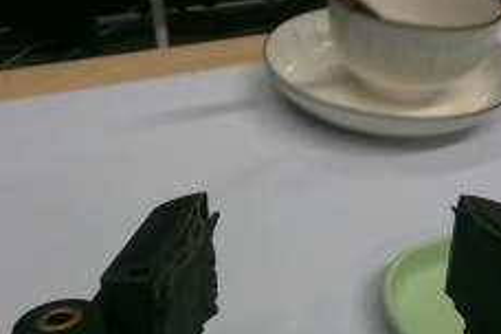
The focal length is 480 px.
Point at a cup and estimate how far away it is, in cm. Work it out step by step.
Pixel: (409, 49)
Edge pixels: (332, 35), (495, 35)
Size in the image = 495 − 332 = 163 px
Actual size ≈ 10.0 cm
Distance = focal length × actual size / size in the image = 480 × 10.0 / 163 = 29.4 cm
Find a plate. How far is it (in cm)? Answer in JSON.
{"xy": [315, 80], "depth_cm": 35.8}
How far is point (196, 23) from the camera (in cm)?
204.7
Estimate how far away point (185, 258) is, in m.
0.08
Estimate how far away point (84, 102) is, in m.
0.34
